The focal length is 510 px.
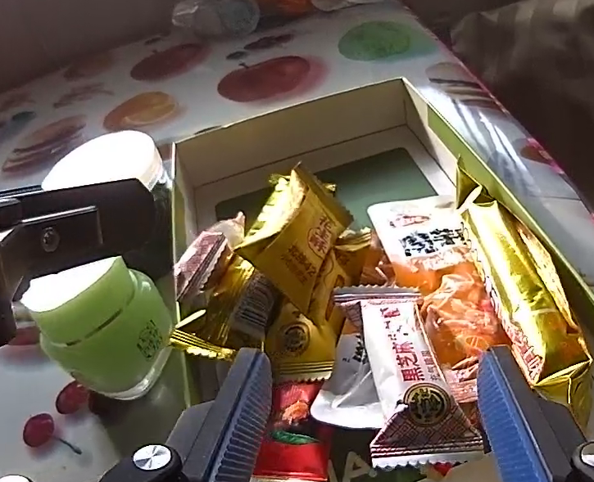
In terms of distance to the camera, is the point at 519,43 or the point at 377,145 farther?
the point at 519,43

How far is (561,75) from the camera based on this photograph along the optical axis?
0.502 m

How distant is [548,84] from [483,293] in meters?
0.445

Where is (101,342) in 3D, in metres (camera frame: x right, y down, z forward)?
(-0.079, 0.040, 0.190)

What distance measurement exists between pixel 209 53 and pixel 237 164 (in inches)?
9.71

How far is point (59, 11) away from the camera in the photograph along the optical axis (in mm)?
588

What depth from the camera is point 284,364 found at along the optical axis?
0.621 ft

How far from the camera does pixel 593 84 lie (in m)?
0.477

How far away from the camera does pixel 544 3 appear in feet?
1.681

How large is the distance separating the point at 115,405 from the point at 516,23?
598mm

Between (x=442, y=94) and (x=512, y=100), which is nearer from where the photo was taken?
(x=442, y=94)

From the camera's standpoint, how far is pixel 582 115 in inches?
19.49

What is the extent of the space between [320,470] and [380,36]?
0.386 m

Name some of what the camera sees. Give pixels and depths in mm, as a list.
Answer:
- white-and-red sesame candy packet (414, 367): 149 mm
- open green box (291, 126): 300 mm
- long gold packet (524, 294): 158 mm
- green jar (102, 326): 189 mm

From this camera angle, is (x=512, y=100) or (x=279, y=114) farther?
(x=512, y=100)

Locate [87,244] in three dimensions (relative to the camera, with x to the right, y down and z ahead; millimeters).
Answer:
(-47, 1, 106)

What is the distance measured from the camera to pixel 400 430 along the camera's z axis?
0.138 m

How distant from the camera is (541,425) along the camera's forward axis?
3.15 inches
